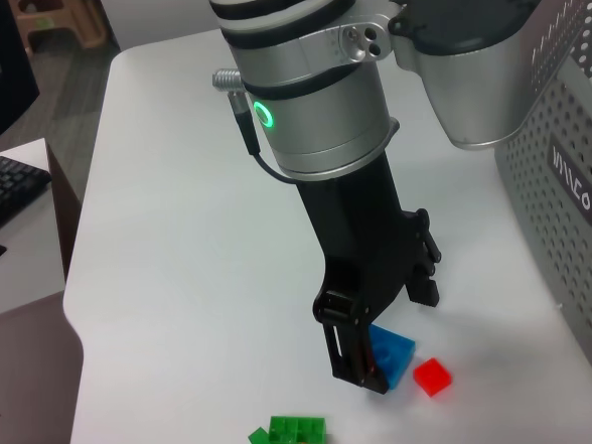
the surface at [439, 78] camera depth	21 centimeters
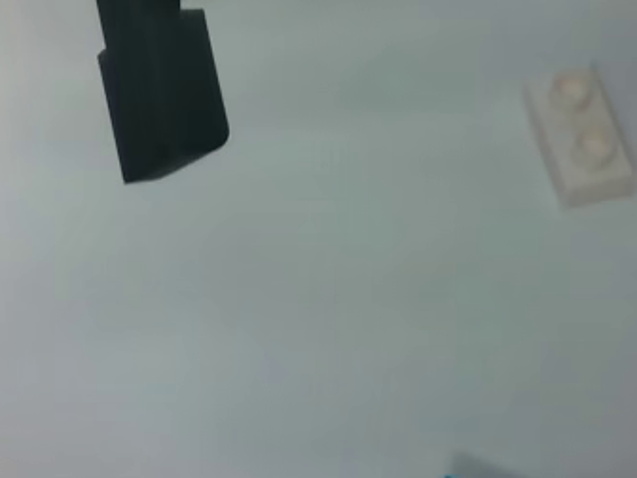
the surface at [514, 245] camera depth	26 centimeters
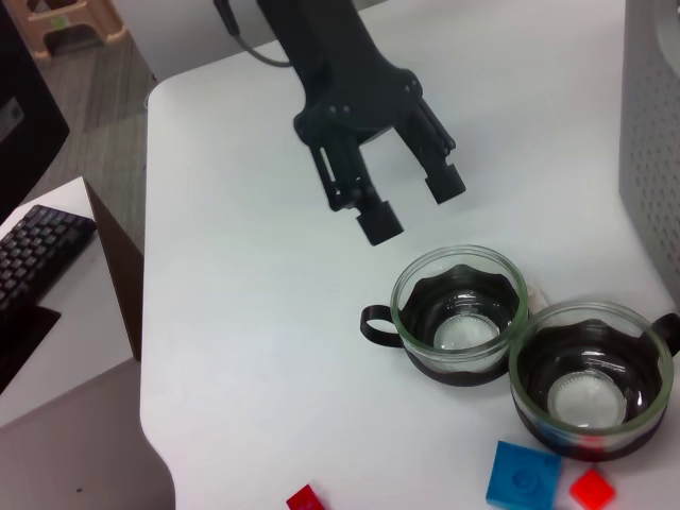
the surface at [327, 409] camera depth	39 centimeters
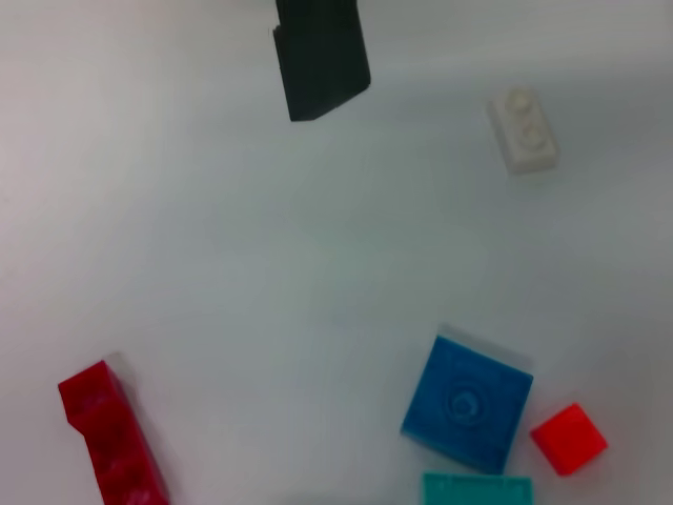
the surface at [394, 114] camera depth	25 centimeters
